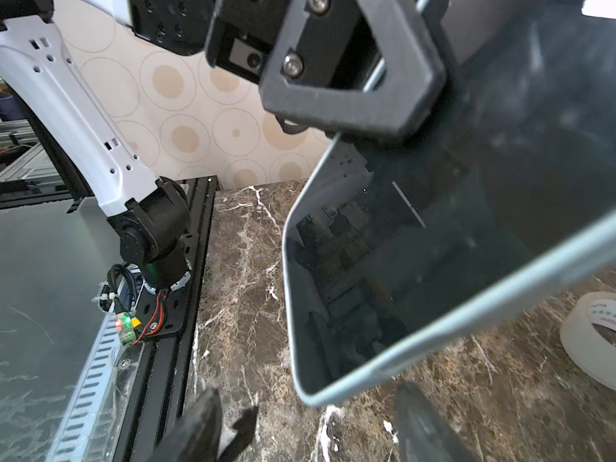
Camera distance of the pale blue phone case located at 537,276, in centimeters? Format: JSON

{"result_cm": 4.6}

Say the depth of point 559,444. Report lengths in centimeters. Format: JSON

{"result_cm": 30.1}

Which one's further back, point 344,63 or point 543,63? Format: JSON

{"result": "point 344,63"}

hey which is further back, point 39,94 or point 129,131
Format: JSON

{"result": "point 129,131"}

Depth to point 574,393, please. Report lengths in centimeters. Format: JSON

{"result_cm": 33.4}

